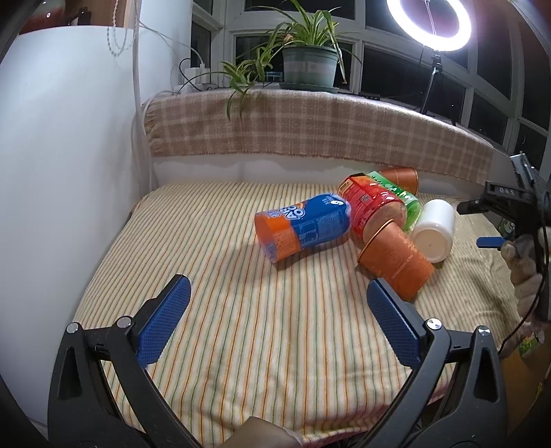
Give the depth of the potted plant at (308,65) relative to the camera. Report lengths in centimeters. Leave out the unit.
39.2
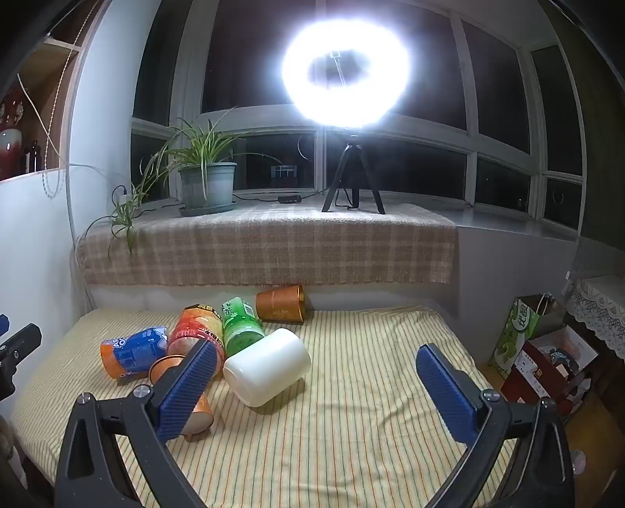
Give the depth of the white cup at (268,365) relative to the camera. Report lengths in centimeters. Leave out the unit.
26.7
